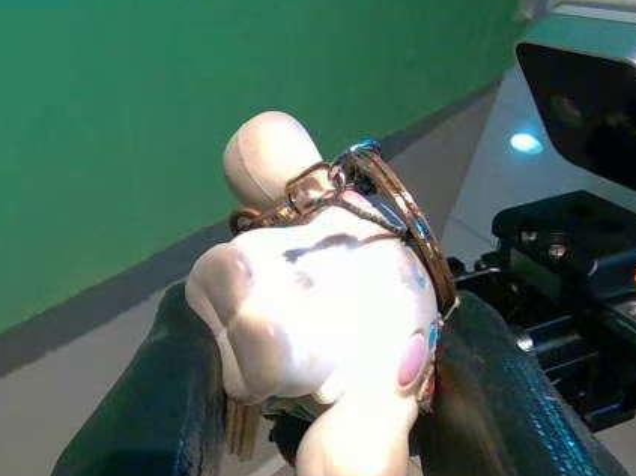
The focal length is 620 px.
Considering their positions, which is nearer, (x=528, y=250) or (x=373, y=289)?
(x=373, y=289)

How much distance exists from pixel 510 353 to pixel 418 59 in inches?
17.75

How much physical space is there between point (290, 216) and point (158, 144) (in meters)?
0.274

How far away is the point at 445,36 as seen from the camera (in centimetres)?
51.3

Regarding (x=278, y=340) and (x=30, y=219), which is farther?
(x=30, y=219)

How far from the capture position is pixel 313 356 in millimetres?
78

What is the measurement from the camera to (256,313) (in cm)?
7.8

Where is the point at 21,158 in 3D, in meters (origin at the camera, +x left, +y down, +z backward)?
(0.144, -0.039, -0.288)

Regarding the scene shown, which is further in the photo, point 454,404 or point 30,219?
point 30,219

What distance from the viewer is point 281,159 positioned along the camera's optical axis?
0.315 ft

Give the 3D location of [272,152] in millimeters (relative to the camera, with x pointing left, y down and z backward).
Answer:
(7, -13, -96)

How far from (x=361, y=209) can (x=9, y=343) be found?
0.337m

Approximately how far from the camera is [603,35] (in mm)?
127

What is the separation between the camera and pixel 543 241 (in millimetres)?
147

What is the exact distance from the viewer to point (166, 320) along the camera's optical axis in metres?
0.085

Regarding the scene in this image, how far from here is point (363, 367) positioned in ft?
0.267
